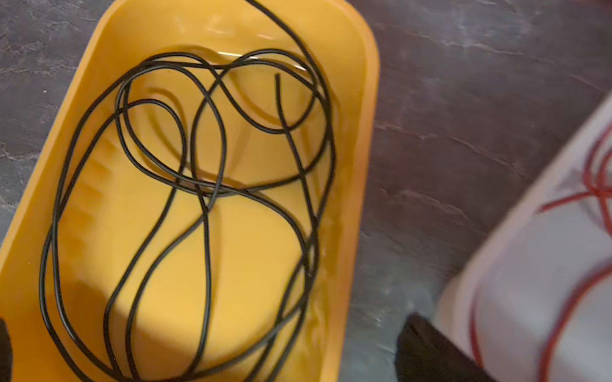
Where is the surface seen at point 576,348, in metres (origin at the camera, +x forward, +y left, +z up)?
(0.249, -0.122, -0.066)

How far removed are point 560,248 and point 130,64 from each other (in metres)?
0.266

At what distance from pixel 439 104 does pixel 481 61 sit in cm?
4.1

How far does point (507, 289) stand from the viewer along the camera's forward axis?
25.1cm

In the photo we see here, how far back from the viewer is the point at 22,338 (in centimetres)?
17.8

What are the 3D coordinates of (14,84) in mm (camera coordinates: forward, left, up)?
(268, 233, 77)

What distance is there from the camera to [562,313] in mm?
251

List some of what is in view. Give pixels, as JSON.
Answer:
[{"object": "cable", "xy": [203, 191]}]

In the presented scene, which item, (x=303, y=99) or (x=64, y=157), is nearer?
(x=64, y=157)

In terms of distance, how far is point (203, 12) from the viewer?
24.7 centimetres

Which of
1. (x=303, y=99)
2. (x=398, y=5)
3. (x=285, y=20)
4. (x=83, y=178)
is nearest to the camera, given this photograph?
(x=83, y=178)

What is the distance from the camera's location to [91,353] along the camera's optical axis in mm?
221

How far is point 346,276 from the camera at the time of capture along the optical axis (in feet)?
0.611

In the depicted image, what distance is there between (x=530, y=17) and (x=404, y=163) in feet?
0.430

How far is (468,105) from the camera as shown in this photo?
0.922 feet

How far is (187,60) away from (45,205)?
0.137 meters

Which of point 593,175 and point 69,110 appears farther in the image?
point 593,175

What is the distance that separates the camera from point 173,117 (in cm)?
25.9
